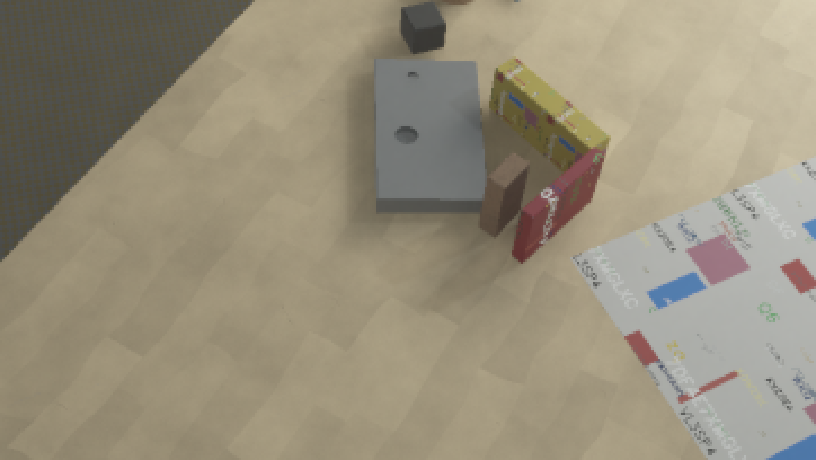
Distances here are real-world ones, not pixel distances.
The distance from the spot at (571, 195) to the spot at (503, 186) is 2.1 in.
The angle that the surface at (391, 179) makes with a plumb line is 90°.
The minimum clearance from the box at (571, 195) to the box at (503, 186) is 0.7 in.
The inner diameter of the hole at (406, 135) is 0.7 in.
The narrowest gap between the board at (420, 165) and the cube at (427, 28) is 0.7 in.
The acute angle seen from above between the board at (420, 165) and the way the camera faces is 5°.
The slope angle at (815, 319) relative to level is 0°.
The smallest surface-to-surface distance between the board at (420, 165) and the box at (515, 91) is 0.3 in.
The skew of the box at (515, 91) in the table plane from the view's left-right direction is 49°.
